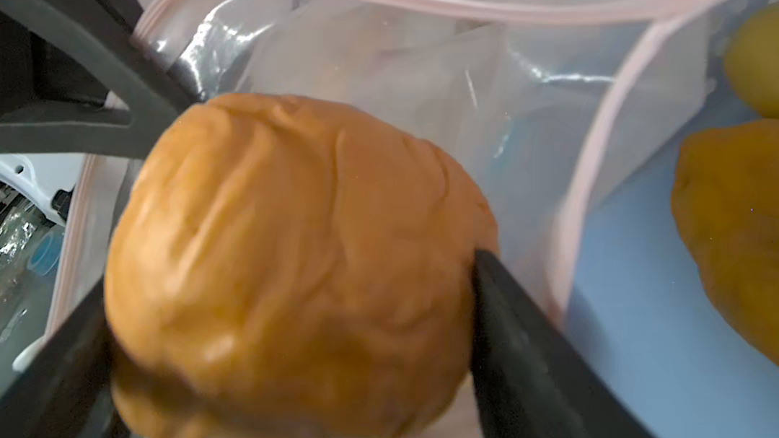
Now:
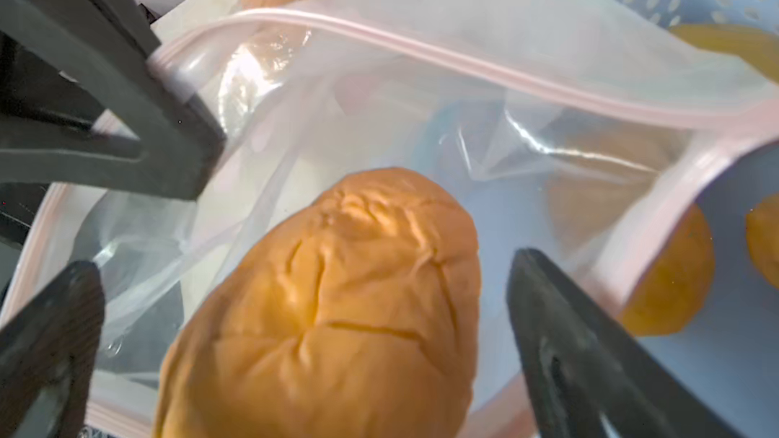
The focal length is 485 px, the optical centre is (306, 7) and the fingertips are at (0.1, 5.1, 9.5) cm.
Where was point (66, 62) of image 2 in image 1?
[58, 38]
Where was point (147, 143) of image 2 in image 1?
[134, 110]
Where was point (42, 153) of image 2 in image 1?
[57, 124]
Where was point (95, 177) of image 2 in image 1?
[99, 144]
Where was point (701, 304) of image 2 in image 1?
out of view
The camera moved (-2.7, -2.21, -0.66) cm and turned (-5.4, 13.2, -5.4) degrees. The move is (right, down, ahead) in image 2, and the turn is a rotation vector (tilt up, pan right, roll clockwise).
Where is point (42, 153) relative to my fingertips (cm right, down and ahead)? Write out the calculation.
Same point in image 1: (57, 124)
Lens distortion: small
Without the rotation = (57, 124) rotated by (5.4, -13.2, 5.4) degrees = (-110, 59)
Parallax in x = -110 − 42 = -152 px
Pixels from centre = -110 − 306 = -416 px
Depth = (focal length × move right − pixels from centre × move ahead) / parallax = (485 × (-2.7) − (-416) × (-0.66)) / (-152) = (-1309.5 − 274.56) / (-152) = -1584.06 / (-152) = 10.4 cm
Right of the camera ≈ -5.6 cm
Down from the camera ≈ 2.9 cm
Offset = (right, down, depth) − fingertips = (-5.6, 2.9, 10.4) − (0.1, 5.1, 9.5) = (-5.7, -2.2, 0.9) cm
Would the fingertips close on that exact spot? no
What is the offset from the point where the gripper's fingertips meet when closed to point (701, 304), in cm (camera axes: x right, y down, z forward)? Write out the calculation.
Same point in image 1: out of view, so can't triangulate
Depth by eye ≈ 20.4 cm
Right of the camera ≈ 16.7 cm
Down from the camera ≈ 11.7 cm
Offset = (right, down, depth) − fingertips = (16.7, 11.7, 20.4) − (0.1, 5.1, 9.5) = (16.6, 6.6, 10.9) cm
Would the fingertips close on that exact spot? no
